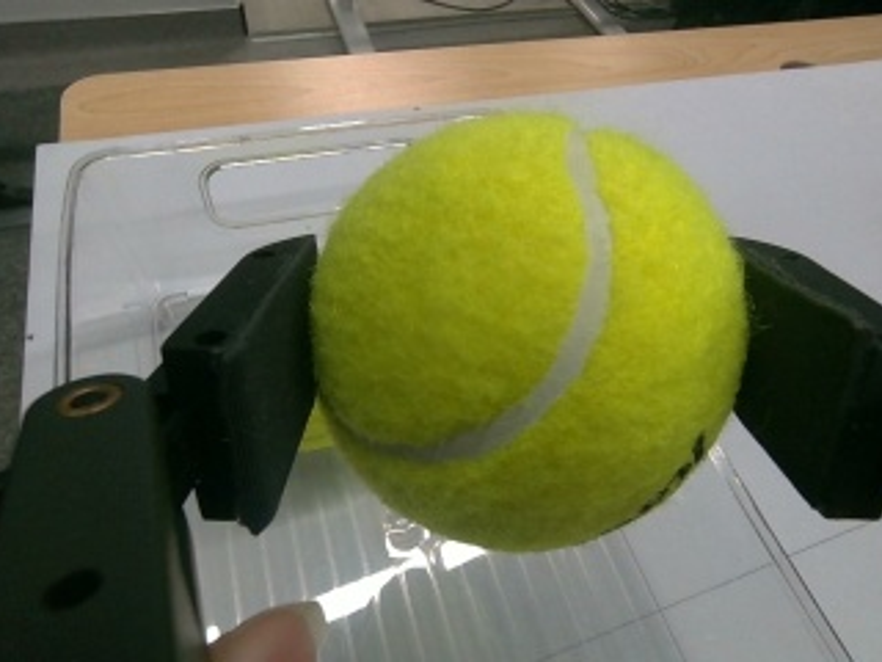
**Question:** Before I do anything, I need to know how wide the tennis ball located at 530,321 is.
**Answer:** Approx. 6.5 cm

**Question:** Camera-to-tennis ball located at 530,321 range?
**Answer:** Approx. 7.6 cm

